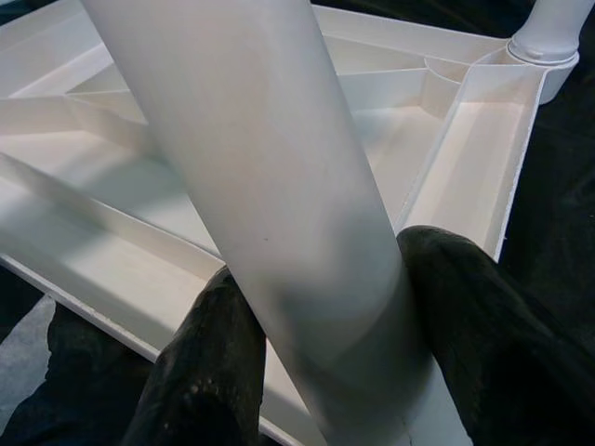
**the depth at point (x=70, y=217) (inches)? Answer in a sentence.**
The distance between the lens and point (x=70, y=217) is 8.3 in.

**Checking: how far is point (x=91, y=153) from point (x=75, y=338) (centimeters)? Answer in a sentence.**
The real-world distance between point (x=91, y=153) and point (x=75, y=338) is approximately 12.8 cm.

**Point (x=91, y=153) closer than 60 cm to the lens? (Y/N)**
Y

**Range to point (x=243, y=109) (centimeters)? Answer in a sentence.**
Point (x=243, y=109) is at a depth of 6.0 cm.

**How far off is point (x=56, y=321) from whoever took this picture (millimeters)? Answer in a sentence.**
Seen from the camera, point (x=56, y=321) lies at a depth of 191 mm.

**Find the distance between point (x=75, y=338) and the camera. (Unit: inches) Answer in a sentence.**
In camera coordinates, point (x=75, y=338) has a depth of 7.3 in.

